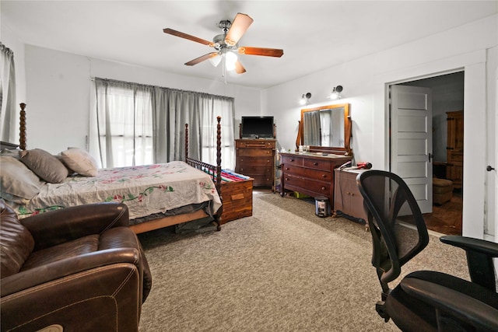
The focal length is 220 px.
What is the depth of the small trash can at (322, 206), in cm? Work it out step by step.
Edges: (322, 197), (322, 217)
Actual size: about 31.4 cm
Size in the image = 217 - 197 = 20 px
Depth = focal length * actual size / size in the image = 220 * 31.4 / 20 = 345.4 cm
